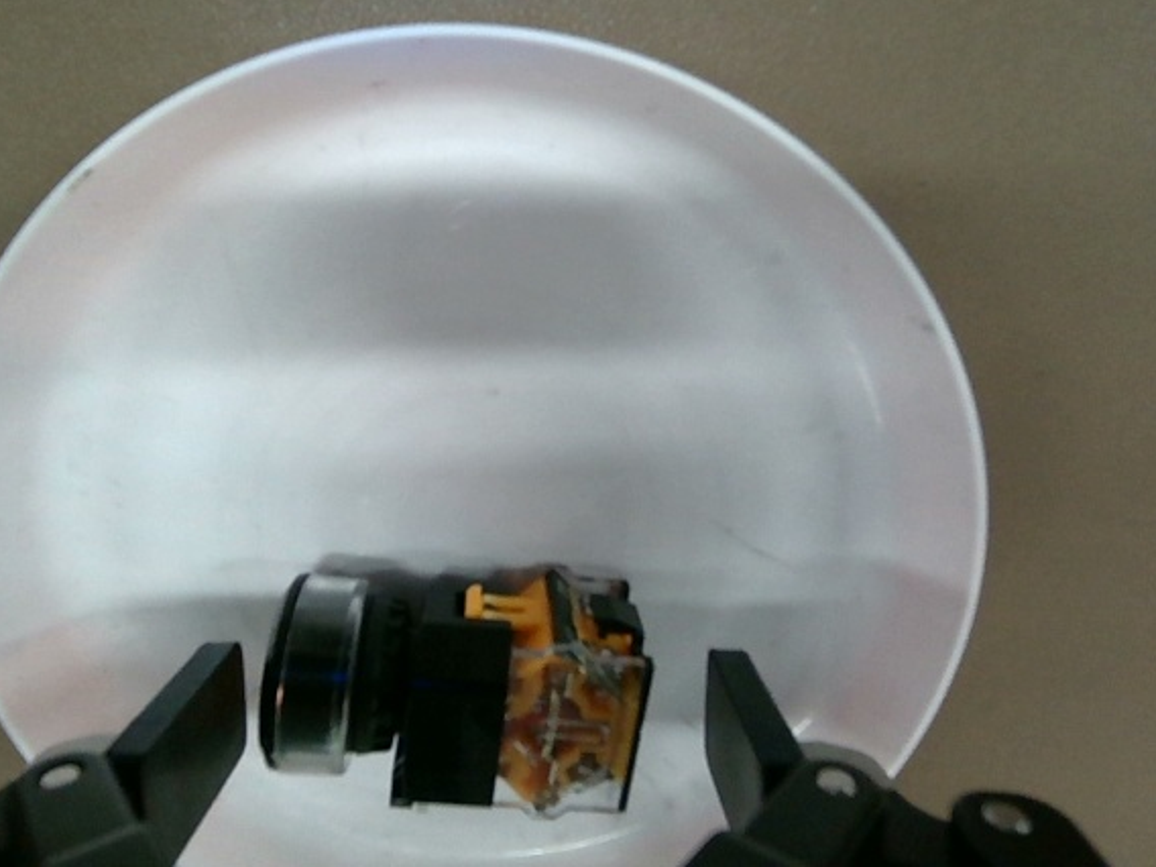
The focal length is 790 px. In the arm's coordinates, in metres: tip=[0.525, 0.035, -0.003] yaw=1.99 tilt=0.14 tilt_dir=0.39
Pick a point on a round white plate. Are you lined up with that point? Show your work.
Round white plate: pixel (422, 296)
Where the gripper would land: (482, 668)
Error right in the image ~ -0.009 m
Error up in the image ~ 0.078 m
Image right, in the arm's axes = (cos(yaw), sin(yaw)) = (cos(1.99), sin(1.99)) = (-0.407, 0.913)
Image up, in the arm's axes = (-sin(yaw), cos(yaw)) = (-0.913, -0.407)
Move = error right * image right + error up * image up = -0.009 * (-0.407, 0.913) + 0.078 * (-0.913, -0.407) = (-0.068, -0.040) m
New position = tip + move = (0.525, 0.035) + (-0.068, -0.040) = (0.457, -0.005) m
Distance to move = sqrt((-0.068)**2 + (-0.040)**2) = 0.079 m
Lined up (within 0.02 m)? 0.079 >= 0.02, so no
